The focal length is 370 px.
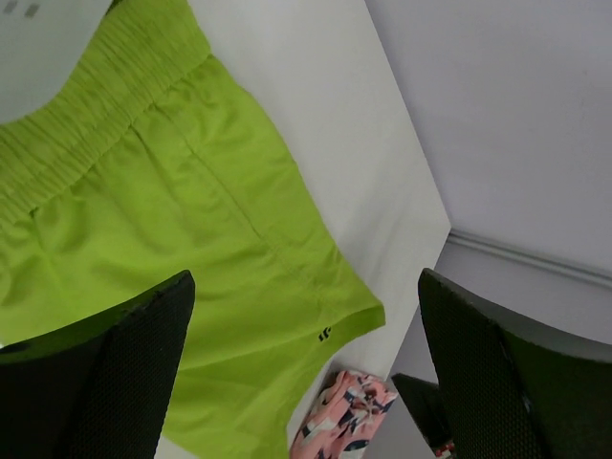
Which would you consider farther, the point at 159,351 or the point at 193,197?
the point at 193,197

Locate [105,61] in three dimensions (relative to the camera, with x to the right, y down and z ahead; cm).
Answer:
(-11.6, -9.5, 21.4)

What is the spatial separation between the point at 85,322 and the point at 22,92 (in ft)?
0.31

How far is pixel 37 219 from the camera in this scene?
0.701 ft

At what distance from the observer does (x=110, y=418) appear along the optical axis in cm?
8.7

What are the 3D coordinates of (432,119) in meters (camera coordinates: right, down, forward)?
(0.202, -0.176, 0.605)

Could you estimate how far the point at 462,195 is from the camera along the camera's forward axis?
797 mm

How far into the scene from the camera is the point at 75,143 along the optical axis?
0.22 meters

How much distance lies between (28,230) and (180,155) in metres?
0.10

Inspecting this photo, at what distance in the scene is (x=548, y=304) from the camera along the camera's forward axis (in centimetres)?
84.0

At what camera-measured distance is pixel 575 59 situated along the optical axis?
393mm

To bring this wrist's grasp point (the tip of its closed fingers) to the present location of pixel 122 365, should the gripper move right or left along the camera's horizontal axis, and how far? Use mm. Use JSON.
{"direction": "left", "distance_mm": 45}

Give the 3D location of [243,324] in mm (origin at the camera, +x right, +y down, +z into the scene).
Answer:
(-66, 98, 378)

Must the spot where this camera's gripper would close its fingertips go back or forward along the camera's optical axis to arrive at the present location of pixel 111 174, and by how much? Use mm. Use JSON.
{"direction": "forward", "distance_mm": 85}

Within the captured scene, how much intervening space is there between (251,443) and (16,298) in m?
0.34

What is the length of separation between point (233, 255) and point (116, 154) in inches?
5.69

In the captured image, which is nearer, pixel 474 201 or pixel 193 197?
pixel 193 197

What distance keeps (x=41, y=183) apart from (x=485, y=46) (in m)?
0.46

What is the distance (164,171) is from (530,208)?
2.279ft

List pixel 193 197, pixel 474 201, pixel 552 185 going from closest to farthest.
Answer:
pixel 193 197 → pixel 552 185 → pixel 474 201

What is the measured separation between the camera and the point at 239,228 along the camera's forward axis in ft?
1.12

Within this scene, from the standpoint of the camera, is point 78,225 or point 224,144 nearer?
point 78,225

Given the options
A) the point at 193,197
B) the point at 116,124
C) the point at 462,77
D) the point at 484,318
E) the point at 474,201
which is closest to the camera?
the point at 484,318

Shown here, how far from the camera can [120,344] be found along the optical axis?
92mm

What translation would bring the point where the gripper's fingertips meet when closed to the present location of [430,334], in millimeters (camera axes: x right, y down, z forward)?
(46, 21, -15)

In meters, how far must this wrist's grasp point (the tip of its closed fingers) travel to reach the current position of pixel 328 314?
0.36

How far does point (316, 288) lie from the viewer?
47.5cm
